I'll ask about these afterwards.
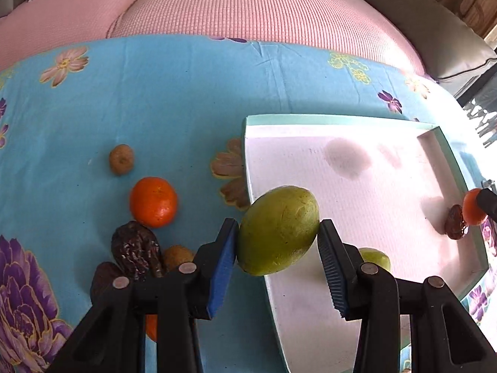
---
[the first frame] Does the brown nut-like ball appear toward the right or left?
Left.
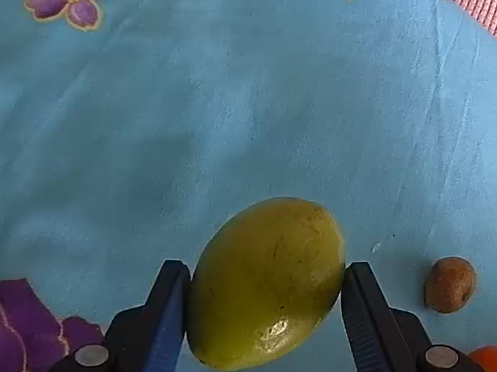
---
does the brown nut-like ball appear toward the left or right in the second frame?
Right.
